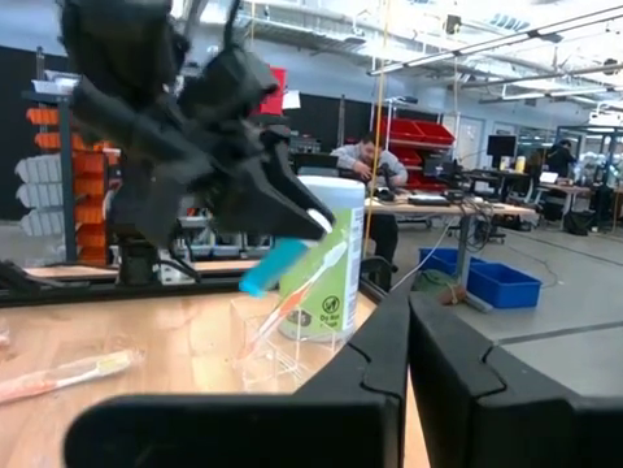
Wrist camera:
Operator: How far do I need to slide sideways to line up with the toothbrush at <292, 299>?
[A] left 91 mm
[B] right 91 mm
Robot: [A]
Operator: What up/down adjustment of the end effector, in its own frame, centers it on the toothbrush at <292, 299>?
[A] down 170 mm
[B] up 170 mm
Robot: [A]
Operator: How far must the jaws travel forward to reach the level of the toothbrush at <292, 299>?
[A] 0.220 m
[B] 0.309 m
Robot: [B]
